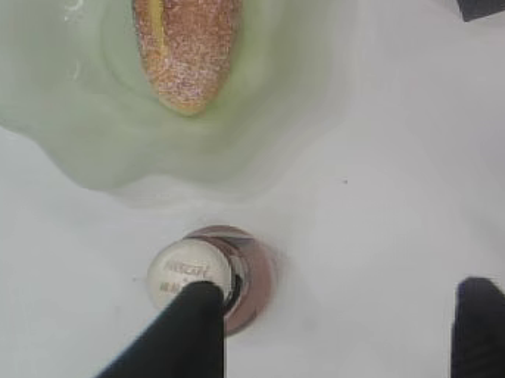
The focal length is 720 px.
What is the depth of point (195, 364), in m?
0.097
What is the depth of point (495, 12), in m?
0.480
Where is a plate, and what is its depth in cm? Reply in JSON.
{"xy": [61, 80], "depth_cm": 44.9}
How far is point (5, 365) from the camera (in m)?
0.436
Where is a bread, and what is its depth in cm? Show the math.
Pixel: (187, 2)
Opposite edges: (134, 21), (239, 21)
Apparent size = 239 - 134 = 105 px
Actual size: about 6.0 cm
Depth = focal length * actual size / apparent size = 720 * 6.0 / 105 = 41.1 cm
